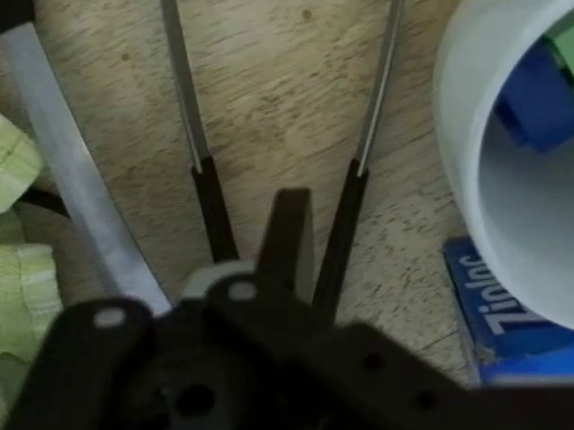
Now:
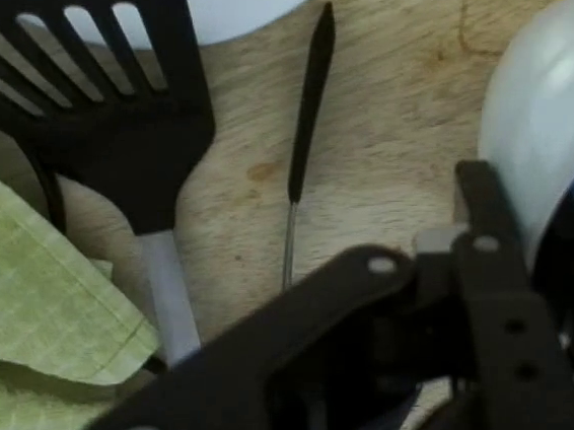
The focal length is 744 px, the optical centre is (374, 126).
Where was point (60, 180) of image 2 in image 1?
out of view
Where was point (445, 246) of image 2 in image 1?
on the gripper
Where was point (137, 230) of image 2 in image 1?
out of view
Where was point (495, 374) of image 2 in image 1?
on the gripper
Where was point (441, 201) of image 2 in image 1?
out of view
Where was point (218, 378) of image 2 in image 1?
on the gripper
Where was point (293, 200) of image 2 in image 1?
out of view
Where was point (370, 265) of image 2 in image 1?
on the gripper
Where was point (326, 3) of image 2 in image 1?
out of view
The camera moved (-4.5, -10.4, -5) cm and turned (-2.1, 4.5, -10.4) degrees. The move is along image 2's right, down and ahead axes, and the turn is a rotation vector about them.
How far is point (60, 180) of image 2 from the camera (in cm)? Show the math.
In image 1: out of view, so can't triangulate
Depth ≈ 28.2 cm
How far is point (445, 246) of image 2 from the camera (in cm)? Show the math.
In image 1: it moves with the camera, so can't triangulate
Depth ≈ 13.8 cm
